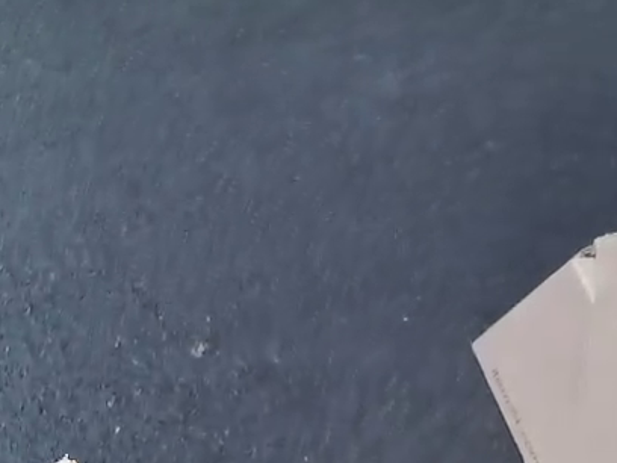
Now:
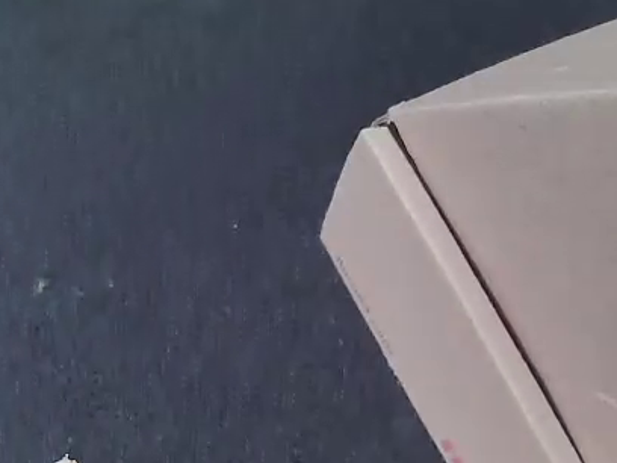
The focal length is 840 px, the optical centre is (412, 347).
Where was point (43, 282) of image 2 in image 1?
[203, 346]
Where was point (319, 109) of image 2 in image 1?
[492, 215]
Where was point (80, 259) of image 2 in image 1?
[244, 330]
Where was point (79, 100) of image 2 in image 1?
[252, 166]
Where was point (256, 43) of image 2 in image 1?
[434, 138]
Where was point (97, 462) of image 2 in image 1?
out of view
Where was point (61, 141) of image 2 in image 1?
[231, 205]
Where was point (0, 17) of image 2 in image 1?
[169, 61]
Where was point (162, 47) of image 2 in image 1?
[341, 127]
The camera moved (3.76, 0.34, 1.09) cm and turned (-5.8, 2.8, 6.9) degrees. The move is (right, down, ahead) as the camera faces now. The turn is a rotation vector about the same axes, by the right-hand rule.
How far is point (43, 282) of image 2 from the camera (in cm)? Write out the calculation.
Match in image 1: (203, 346)
Lens distortion: too large to triangulate
Estimated depth ≈ 24.0 cm
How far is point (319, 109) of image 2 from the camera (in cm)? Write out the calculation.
Match in image 1: (492, 215)
Lens distortion: too large to triangulate
Estimated depth ≈ 27.0 cm
